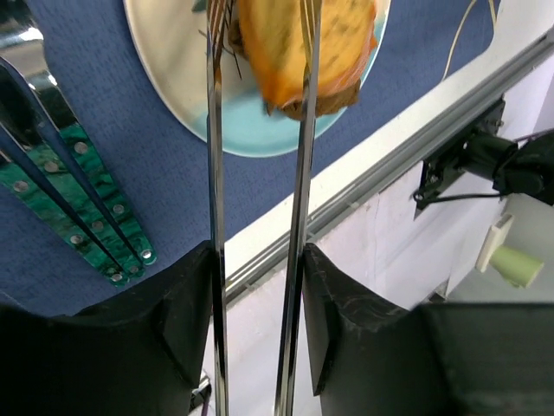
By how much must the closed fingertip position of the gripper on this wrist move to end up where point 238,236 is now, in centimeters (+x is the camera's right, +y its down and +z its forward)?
(-2.4, 0.6, 15.9)

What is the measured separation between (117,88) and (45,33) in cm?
3.9

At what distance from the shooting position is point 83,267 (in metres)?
0.224

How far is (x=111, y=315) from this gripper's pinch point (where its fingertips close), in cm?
8.3

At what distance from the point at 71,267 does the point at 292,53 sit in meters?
0.188

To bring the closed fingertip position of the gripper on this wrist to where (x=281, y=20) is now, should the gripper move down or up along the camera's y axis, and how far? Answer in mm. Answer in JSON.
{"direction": "up", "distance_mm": 108}

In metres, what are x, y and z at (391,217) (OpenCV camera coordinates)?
(0.173, 0.010, 0.486)

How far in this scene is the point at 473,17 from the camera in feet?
1.189

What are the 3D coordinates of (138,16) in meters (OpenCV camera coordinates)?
(-0.067, -0.099, 0.171)

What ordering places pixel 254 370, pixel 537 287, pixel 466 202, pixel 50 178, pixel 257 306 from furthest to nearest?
pixel 537 287 → pixel 466 202 → pixel 254 370 → pixel 257 306 → pixel 50 178

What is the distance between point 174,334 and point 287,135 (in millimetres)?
214

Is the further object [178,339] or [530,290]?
[530,290]

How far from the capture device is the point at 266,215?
318 mm

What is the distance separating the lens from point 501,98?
0.525 m

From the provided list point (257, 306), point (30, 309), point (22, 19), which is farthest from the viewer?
point (257, 306)

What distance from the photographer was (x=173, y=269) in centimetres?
11.0

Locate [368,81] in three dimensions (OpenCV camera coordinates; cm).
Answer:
(9.0, -11.9, 31.3)

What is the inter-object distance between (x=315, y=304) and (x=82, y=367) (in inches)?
2.45

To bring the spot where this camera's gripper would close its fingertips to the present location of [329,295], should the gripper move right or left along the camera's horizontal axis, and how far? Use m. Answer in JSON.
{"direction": "right", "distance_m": 0.020}

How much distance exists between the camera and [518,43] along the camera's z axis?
0.479m

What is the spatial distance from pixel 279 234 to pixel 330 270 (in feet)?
0.786

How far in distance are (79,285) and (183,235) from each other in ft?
0.260

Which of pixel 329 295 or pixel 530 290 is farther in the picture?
pixel 530 290

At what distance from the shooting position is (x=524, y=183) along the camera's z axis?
0.434m

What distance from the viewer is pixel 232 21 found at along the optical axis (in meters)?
0.202

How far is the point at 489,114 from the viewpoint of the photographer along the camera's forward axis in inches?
20.29
